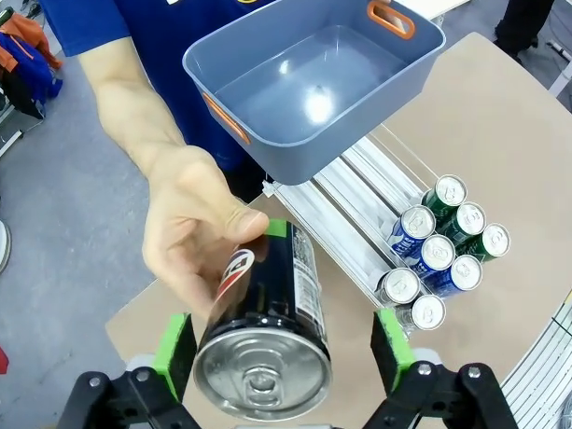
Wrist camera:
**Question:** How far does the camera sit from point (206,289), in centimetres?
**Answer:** about 22.3 cm

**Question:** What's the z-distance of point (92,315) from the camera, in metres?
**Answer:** about 1.487 m

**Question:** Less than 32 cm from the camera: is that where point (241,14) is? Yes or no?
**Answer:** no

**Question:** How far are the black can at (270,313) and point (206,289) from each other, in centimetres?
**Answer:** about 11.7 cm

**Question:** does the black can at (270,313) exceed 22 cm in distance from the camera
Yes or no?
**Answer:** no

